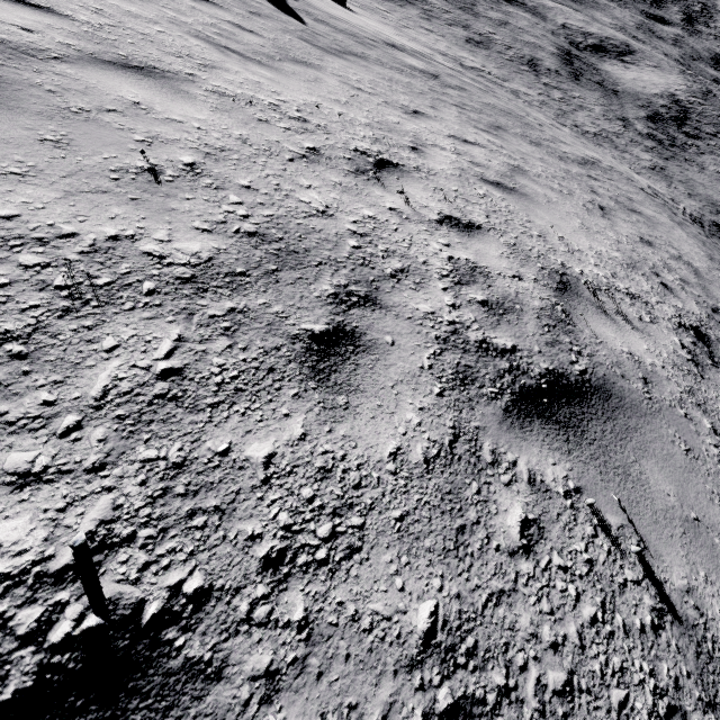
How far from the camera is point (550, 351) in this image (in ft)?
7.89

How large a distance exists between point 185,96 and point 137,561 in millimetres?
3376

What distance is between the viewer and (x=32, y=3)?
2.99 meters

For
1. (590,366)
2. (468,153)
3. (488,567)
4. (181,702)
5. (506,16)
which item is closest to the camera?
(181,702)

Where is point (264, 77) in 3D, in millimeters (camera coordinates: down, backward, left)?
(-3503, -4457, 1177)

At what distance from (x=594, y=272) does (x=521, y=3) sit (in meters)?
84.0

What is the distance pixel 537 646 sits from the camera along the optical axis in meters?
1.19

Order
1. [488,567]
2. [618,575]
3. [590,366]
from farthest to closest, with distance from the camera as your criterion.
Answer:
[590,366]
[618,575]
[488,567]

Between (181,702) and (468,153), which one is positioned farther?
(468,153)

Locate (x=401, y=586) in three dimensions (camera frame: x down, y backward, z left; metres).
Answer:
(0.71, -1.13, -0.13)

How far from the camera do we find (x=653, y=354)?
3.15m

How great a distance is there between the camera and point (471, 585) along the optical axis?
122 centimetres

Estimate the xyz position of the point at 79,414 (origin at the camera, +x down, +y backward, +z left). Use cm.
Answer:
(16, -109, 85)

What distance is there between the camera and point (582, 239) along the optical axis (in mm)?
5035

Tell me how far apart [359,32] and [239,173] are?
557 inches

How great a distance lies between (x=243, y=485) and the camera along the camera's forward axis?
1.14m

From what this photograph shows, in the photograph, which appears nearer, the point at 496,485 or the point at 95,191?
the point at 496,485

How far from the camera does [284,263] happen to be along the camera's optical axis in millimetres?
1920

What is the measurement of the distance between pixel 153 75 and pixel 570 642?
4.42 meters

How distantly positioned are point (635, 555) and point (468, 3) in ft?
213

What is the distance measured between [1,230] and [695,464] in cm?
384

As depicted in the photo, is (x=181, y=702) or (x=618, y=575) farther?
(x=618, y=575)

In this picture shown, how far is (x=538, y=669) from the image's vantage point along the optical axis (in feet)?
3.75
